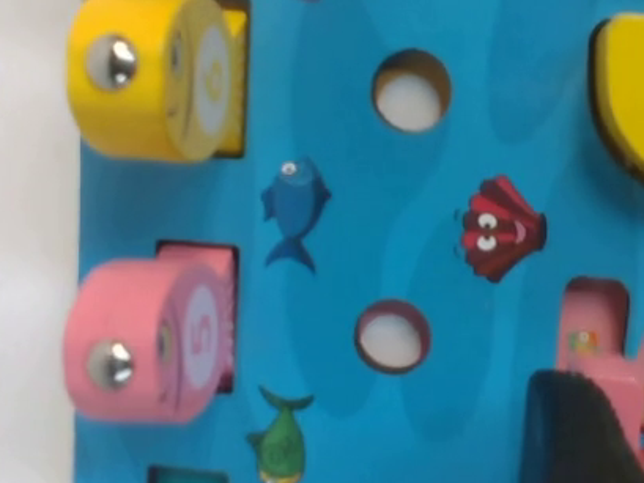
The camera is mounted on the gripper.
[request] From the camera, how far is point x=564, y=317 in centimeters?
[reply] The estimated depth of point x=564, y=317 from the camera is 14.2cm.
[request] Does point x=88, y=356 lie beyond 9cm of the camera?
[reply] Yes.
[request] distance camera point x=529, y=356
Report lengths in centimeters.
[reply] The camera depth at point x=529, y=356 is 14.3cm.
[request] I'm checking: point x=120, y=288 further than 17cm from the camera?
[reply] No.
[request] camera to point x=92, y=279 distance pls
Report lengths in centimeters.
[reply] The distance between the camera and point x=92, y=279 comes out to 12.7cm.
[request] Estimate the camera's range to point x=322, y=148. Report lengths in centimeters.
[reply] The depth of point x=322, y=148 is 14.4cm.
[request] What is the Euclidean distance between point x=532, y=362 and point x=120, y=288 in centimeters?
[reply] Between point x=532, y=362 and point x=120, y=288, the distance is 6.2cm.
